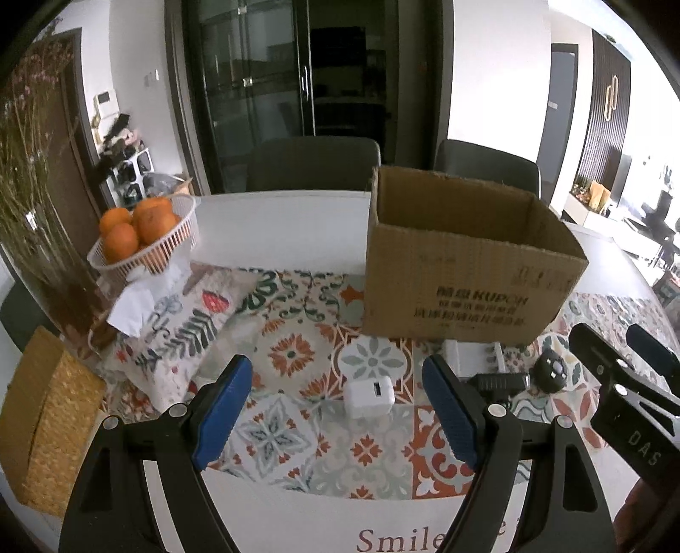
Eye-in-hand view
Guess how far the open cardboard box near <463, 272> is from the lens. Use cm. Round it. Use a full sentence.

The open cardboard box near <463, 272> appears at a camera distance of 21cm.

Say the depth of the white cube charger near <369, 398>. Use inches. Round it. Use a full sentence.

The camera sees the white cube charger near <369, 398> at a depth of 8in.

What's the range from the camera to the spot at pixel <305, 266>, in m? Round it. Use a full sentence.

From the lens, the spot at pixel <305, 266> is about 0.40m away.

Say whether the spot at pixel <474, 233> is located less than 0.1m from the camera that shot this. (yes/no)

no

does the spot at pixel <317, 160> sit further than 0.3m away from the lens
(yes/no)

yes

